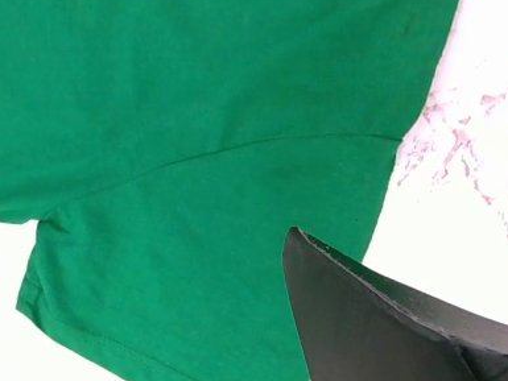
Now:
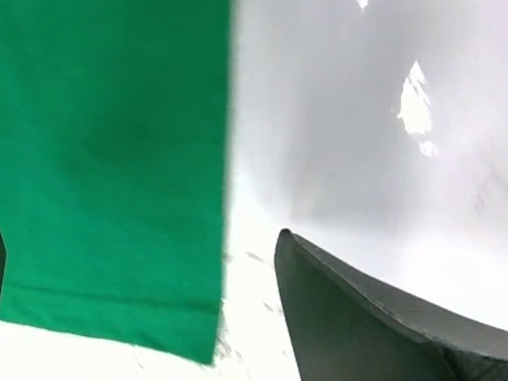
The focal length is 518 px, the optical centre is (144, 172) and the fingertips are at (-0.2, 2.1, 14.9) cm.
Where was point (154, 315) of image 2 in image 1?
out of view
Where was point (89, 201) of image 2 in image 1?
[235, 320]
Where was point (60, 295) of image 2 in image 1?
[183, 377]
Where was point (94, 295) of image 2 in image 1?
out of view
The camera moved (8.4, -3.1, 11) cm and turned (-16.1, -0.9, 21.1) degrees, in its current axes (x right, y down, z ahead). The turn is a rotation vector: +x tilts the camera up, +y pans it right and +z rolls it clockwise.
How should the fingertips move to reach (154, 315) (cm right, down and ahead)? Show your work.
In image 1: out of view, so can't triangulate
Estimated depth ≈ 19.0 cm
Right of the camera = (x − centre x) × depth ÷ focal length = (154 − 144) × 19.0 ÷ 518 = 0.4 cm
Down from the camera = (y − centre y) × depth ÷ focal length = (315 − 172) × 19.0 ÷ 518 = 5.2 cm
From the fingertips = (right, down, depth) − fingertips = (0.4, 5.2, 19.0) − (-0.2, 2.1, 14.9) = (0.6, 3.1, 4.1) cm
Would closing now pinch that exact spot? no
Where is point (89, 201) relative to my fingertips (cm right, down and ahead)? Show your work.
In image 1: (235, 320)
Lens distortion: small
Corrected for the turn = (235, 320) rotated by (16.1, 0.9, -21.1) degrees = (260, 131)
Disparity in x = 260 − 89 = 171 px
Pixels from centre = 260 − 144 = 116 px
Depth = (focal length × move right − pixels from centre × move ahead) ÷ disparity = (518 × 8.4 − 116 × 11) ÷ 171 = (4351.2 − 1276) ÷ 171 = 3075.2 ÷ 171 = 18.0 cm
Right of the camera = (x − centre x) × depth ÷ focal length = (89 − 144) × 18.0 ÷ 518 = -1.9 cm
Down from the camera = (y − centre y) × depth ÷ focal length = (201 − 172) × 18.0 ÷ 518 = 1.0 cm
From the fingertips = (right, down, depth) − fingertips = (-1.9, 1.0, 18.0) − (-0.2, 2.1, 14.9) = (-1.7, -1.1, 3.1) cm
Would closing now pinch that exact spot? no
